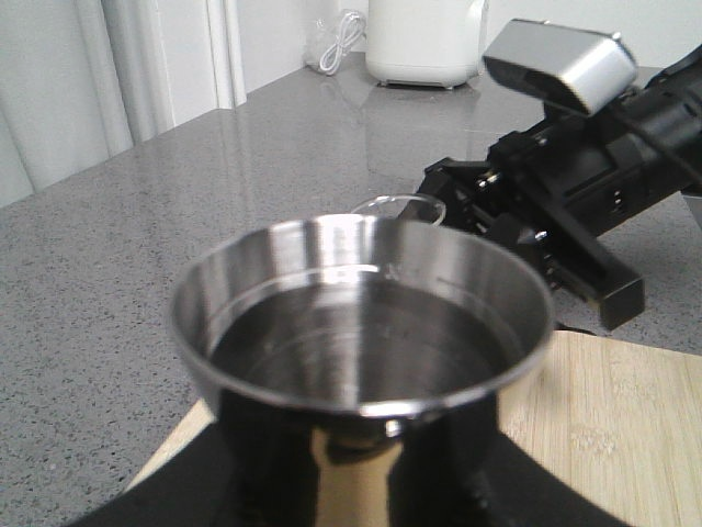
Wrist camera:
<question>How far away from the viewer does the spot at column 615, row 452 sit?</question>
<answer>Approximately 248 mm.</answer>
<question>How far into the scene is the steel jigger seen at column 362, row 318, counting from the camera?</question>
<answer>Approximately 100 mm.</answer>
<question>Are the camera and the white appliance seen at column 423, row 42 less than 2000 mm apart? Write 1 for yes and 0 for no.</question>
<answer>1</answer>
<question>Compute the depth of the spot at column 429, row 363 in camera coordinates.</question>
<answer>Approximately 94 mm.</answer>
